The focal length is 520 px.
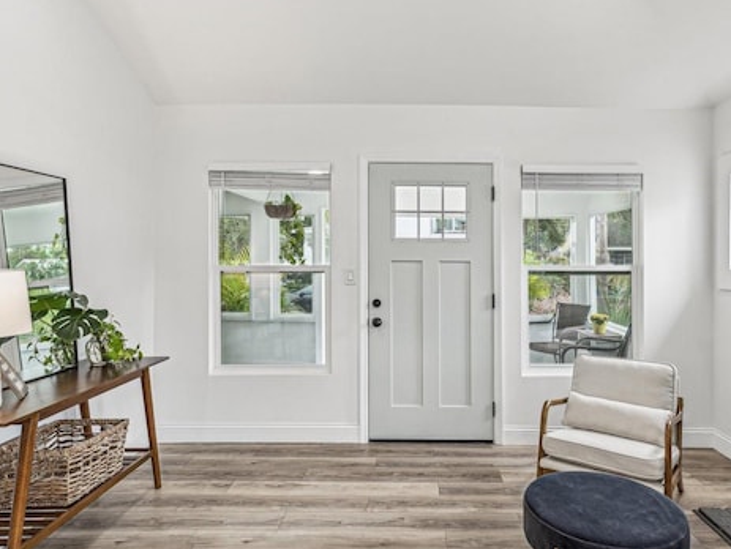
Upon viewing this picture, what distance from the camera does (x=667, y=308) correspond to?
3.49m

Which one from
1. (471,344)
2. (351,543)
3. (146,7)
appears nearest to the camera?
(351,543)

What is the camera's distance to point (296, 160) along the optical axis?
3.76 m

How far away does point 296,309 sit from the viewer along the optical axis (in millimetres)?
3869

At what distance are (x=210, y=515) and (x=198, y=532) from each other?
0.17 m

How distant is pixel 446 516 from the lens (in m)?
2.65

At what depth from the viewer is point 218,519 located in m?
2.74

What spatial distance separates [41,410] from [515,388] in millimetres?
2753

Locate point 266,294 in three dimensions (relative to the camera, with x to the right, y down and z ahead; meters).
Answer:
(-0.71, 0.14, 3.90)

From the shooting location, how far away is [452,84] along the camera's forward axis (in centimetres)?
343

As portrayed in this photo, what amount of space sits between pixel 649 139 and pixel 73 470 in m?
3.87

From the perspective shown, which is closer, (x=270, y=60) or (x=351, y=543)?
(x=351, y=543)

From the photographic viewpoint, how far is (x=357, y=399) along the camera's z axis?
3.74m

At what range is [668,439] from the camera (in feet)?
7.63

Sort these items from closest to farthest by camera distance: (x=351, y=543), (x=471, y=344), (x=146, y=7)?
(x=351, y=543)
(x=146, y=7)
(x=471, y=344)

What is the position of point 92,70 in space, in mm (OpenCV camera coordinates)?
(-1571, -1192, 3178)

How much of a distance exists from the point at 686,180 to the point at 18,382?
399 cm

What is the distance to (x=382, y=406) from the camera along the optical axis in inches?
147

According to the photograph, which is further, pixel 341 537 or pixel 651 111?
pixel 651 111

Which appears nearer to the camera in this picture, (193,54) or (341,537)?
(341,537)

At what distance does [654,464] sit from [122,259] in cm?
325

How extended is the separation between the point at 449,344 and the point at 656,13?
94.6 inches

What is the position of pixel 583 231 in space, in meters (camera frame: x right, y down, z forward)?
(1.58, -0.32, 3.64)
